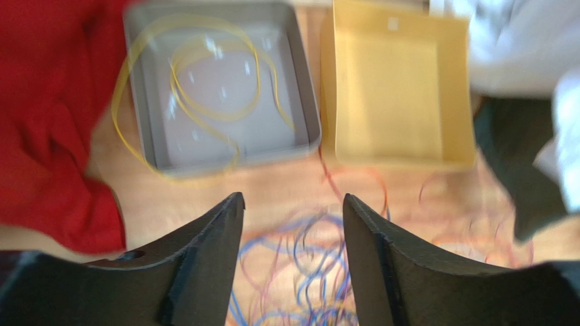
Sideways adjustment for the grey tray seen at 309,102 (metres)?
Answer: right 0.017
Along the approach vector, what's the offset from the TCP to the grey tray seen at 309,102 (metres)?
Answer: 0.198
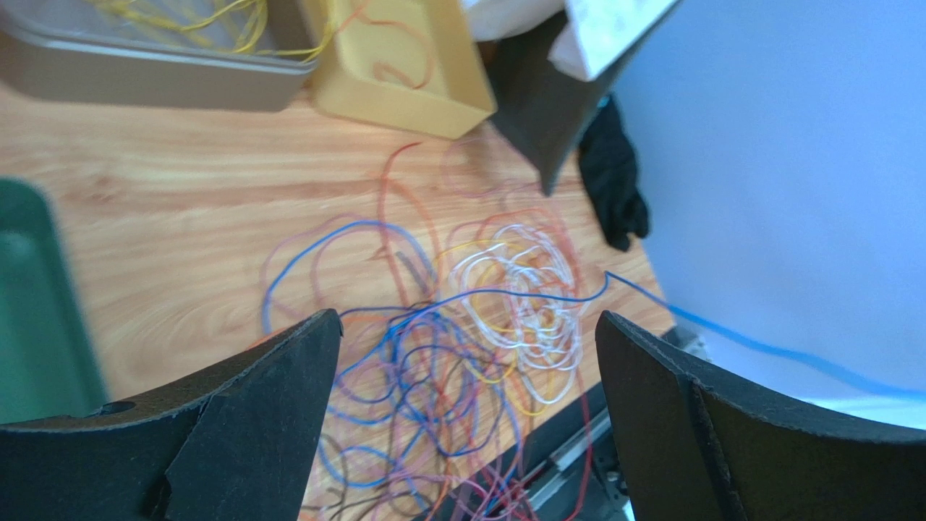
Sideways adjustment for the dark green plastic tray seen at 33,305 (metres)?
Answer: left 0.228
Along the approach vector, what's the offset from the TCP to the dark green plastic tray seen at 33,305 (metres)?
Answer: 0.056
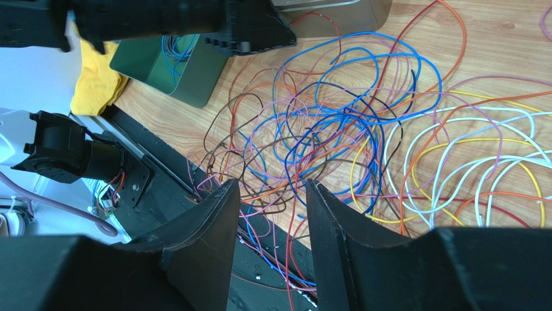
Sideways adjustment for the green tray seen at 194,81 (metres)?
Answer: left 0.108
Along the approach vector, what's the offset from the TCP to the green tray seen at 194,81 (metres)?
Answer: 0.242
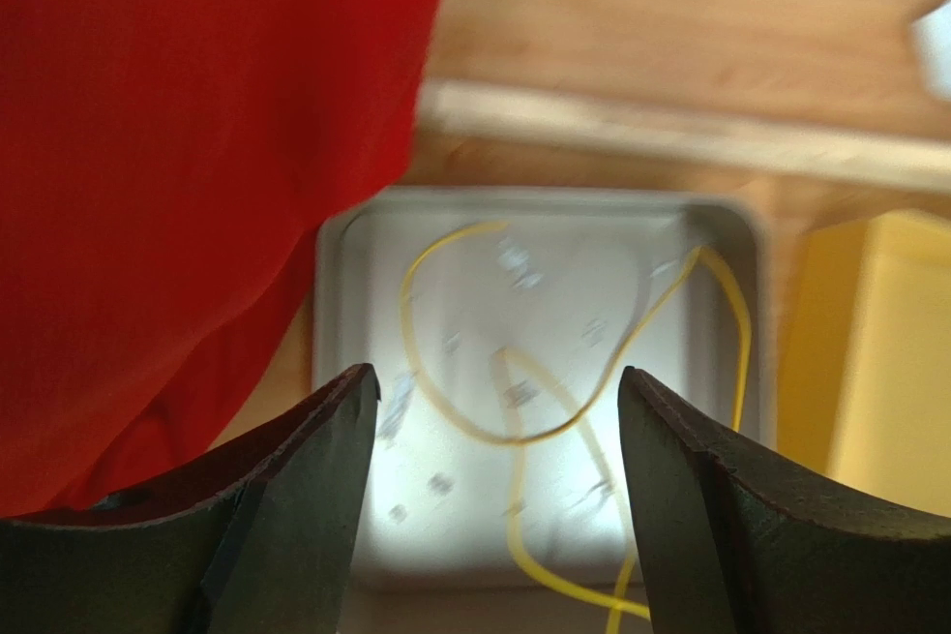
Sideways adjustment for the grey tray seen at 541,200 (metres)?
Answer: right 0.017
Along the approach vector, what's the offset from the TCP to the grey tray seen at 541,200 (metres)?
Answer: 0.124
